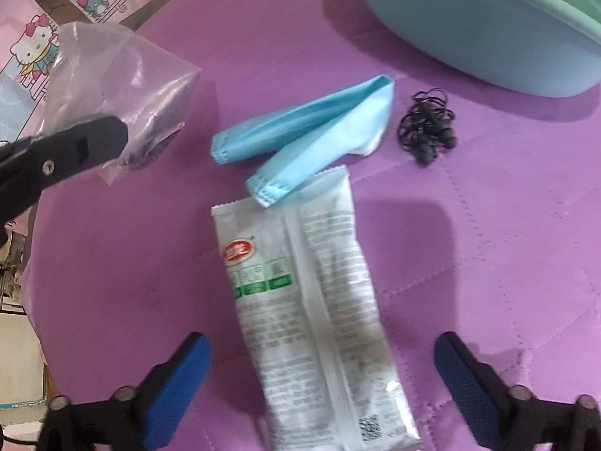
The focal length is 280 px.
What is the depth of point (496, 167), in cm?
12.7
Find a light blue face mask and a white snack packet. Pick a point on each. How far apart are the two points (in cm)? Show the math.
Light blue face mask: at (310, 136), depth ≈ 11.5 cm
White snack packet: at (307, 311), depth ≈ 11.5 cm
Gap across the image ≈ 7.6 cm
Depth gap = 11.5 - 11.5 = 0.0 cm
Total distance = sqrt(gap across the image^2 + depth gap^2) = sqrt(7.6^2 + 0.0^2) = 7.6 cm
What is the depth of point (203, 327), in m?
0.137
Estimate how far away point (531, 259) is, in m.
0.114
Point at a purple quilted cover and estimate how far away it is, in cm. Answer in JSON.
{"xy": [543, 240], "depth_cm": 11.4}
